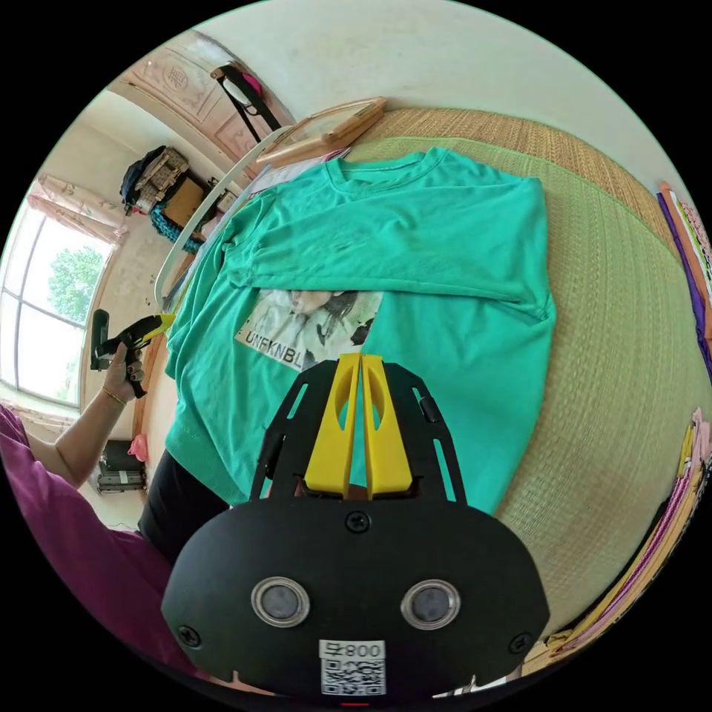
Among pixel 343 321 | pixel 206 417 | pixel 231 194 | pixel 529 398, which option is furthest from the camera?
pixel 231 194

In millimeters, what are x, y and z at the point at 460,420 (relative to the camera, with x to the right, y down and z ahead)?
(88, 51, 163)

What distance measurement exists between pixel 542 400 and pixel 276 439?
20.3cm

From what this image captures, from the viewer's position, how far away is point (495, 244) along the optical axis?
172 millimetres

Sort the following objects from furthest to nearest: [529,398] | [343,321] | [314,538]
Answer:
[343,321] > [529,398] > [314,538]

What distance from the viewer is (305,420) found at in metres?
0.077

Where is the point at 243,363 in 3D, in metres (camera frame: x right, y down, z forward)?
(-0.166, 0.004, 0.272)

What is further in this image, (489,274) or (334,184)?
(334,184)

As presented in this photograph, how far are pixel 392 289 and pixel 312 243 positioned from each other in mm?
150

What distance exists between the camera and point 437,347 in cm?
18.7

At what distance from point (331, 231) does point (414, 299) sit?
165 mm

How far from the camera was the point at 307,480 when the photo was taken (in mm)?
58

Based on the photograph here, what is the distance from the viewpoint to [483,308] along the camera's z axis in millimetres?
175

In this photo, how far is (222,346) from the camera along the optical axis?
300 mm

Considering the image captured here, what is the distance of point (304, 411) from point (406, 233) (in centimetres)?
23.2

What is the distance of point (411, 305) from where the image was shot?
0.204 m

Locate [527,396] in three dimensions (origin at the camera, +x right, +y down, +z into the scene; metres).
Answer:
(0.145, 0.030, 0.143)

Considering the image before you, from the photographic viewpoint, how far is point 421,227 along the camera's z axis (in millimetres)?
213

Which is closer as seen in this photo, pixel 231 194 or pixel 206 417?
pixel 206 417

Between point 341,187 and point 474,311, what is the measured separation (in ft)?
1.012

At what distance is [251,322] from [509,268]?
0.341 meters

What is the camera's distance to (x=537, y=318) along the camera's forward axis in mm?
151

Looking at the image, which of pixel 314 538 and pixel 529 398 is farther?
pixel 529 398
